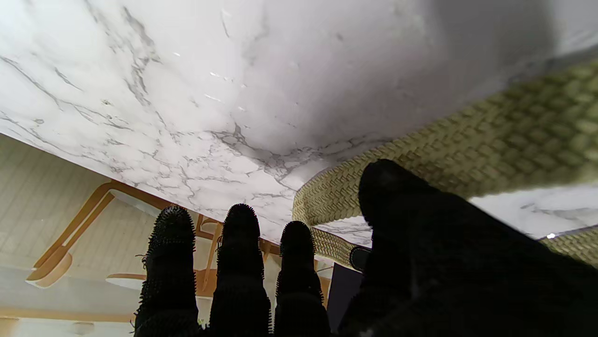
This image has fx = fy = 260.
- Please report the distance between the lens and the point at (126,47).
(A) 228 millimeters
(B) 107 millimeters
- B
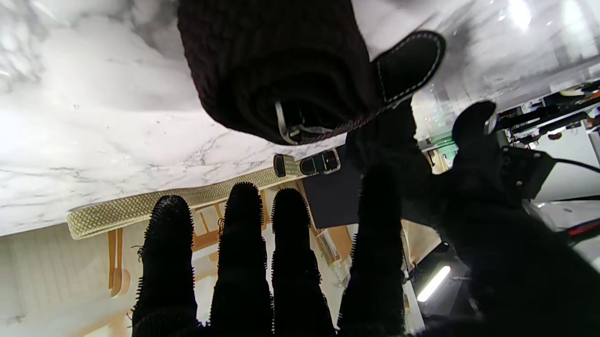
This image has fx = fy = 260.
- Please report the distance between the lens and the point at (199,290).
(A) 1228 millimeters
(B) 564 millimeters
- B
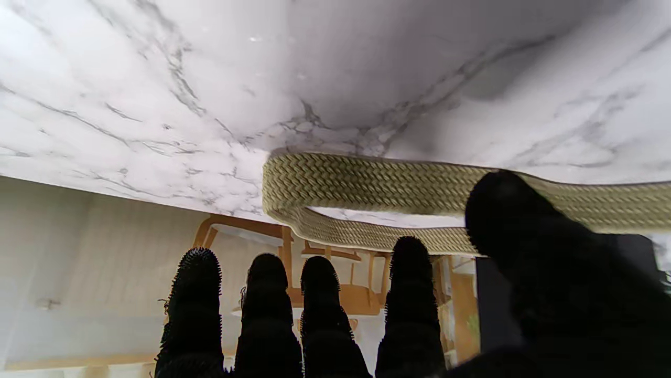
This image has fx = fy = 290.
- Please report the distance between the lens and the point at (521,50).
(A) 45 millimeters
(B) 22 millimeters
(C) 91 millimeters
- C
